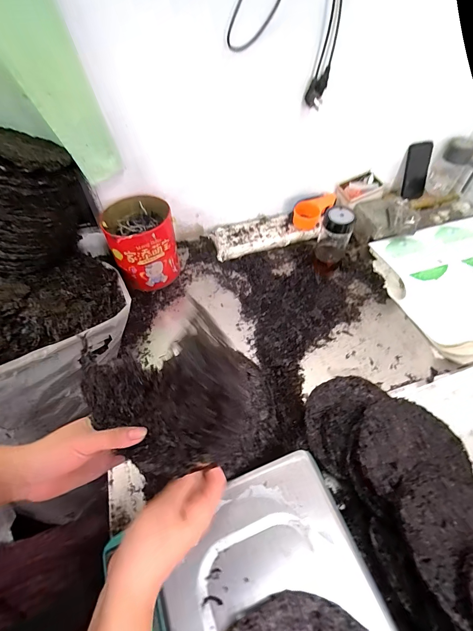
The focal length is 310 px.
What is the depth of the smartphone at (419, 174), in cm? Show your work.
Edges: (421, 142), (409, 200)
Real span across the view ≈ 19.5 cm
Apparent span = √((421 − 409)² + (200 − 142)²) = 59 px
Depth = focal length × real span ÷ apparent span = 310 × 19.5 ÷ 59 = 102.5 cm
